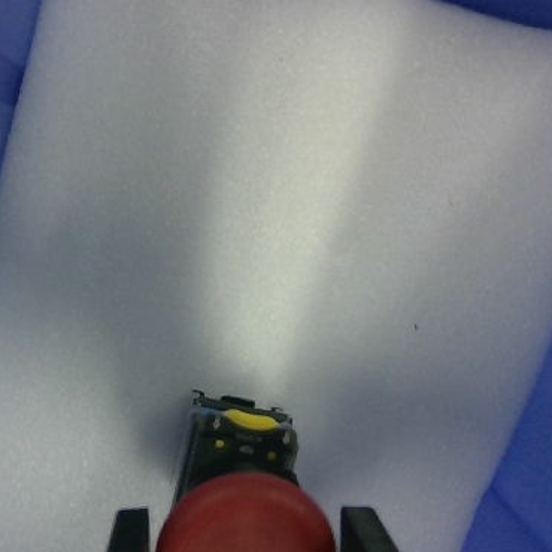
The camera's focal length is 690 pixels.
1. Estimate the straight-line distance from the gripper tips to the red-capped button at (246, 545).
1.7 cm
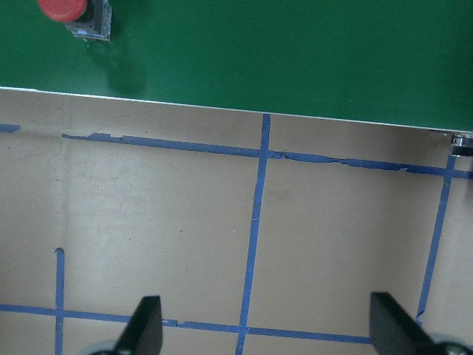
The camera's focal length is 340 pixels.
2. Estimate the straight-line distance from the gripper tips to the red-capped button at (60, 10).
26.7 cm
